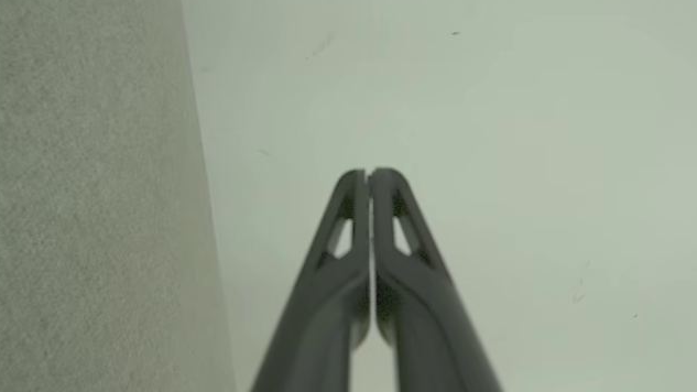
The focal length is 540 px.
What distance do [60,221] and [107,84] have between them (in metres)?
0.071

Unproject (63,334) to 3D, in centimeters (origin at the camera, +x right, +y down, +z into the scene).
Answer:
(-11.5, 5.6, 22.5)

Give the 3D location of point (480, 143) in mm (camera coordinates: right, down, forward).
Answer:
(187, -73, 747)

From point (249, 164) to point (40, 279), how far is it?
573 mm

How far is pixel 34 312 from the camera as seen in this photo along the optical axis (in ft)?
0.672

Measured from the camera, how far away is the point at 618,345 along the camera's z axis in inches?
38.35

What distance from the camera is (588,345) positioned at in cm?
97.6

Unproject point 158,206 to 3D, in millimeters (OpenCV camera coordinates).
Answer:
(-110, 6, 321)

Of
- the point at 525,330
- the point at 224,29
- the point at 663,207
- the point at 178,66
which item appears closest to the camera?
the point at 178,66

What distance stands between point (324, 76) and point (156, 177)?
16.08 inches

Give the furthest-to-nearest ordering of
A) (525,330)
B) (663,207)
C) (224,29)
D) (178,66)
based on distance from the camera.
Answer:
(525,330), (663,207), (224,29), (178,66)

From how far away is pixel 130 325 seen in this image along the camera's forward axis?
0.290 m

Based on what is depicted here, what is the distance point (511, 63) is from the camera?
2.223 ft

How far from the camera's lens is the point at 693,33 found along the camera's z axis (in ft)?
2.125

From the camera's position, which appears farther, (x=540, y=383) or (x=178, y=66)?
(x=540, y=383)

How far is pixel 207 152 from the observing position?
2.492 ft

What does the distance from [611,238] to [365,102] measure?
1.469 ft

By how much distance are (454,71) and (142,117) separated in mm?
481

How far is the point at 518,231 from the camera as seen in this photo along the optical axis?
0.834m

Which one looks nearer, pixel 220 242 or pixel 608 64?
pixel 608 64

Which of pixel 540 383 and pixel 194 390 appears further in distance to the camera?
pixel 540 383

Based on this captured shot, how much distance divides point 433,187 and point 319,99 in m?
0.213

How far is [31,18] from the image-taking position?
0.190 metres
